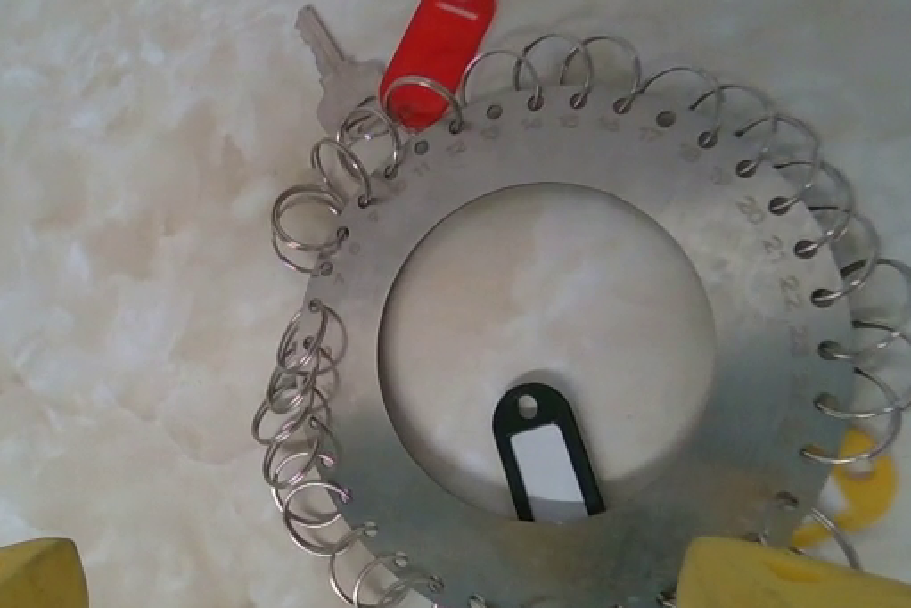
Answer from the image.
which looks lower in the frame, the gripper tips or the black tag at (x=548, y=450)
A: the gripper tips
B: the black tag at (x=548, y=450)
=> A
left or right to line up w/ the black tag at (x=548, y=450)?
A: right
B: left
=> A
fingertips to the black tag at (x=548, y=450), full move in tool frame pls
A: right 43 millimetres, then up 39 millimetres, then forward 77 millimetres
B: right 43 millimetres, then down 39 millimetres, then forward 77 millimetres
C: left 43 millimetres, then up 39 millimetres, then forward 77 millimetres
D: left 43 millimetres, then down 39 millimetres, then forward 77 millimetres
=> B
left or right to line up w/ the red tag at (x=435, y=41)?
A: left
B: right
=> B
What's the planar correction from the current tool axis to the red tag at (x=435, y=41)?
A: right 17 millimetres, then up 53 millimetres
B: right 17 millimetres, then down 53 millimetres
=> A
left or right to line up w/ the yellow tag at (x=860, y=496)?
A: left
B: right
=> B
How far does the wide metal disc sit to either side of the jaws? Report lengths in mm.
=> Right 5 millimetres
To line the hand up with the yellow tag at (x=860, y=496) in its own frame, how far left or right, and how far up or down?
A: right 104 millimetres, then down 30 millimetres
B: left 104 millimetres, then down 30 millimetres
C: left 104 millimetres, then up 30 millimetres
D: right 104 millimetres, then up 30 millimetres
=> A
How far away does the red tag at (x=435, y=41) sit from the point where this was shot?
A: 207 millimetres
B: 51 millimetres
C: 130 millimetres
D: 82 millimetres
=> A
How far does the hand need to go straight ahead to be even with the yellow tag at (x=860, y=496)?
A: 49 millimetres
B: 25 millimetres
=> A
